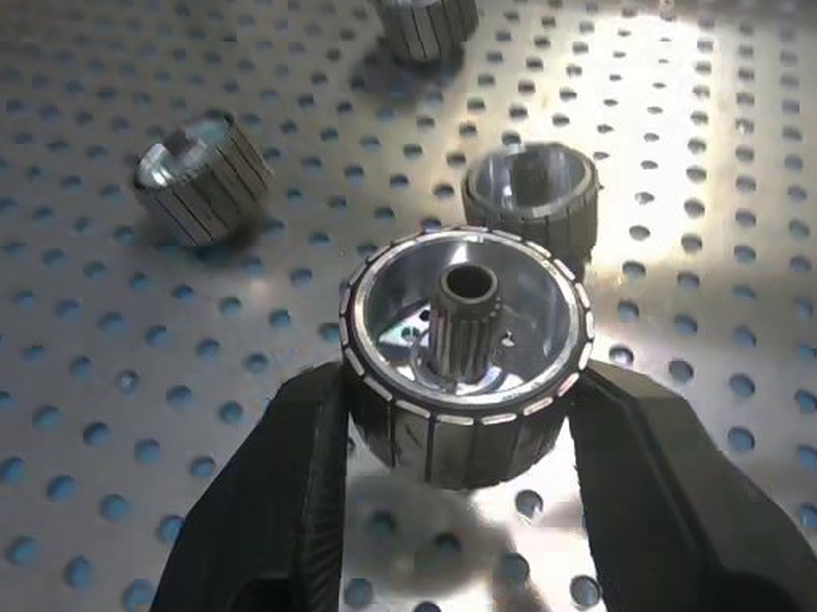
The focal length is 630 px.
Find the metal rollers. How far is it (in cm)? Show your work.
Location: (466, 358)
Opposite edges: (452, 230), (489, 485)
Apparent size = √((489 − 452)² + (485 − 230)²) = 258 px
Physical size ≈ 4.3 cm
Distance = focal length × physical size / apparent size = 630 × 4.3 / 258 = 10.5 cm
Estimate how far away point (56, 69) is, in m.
0.240
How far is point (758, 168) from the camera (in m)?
0.192
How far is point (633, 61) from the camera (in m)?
0.224
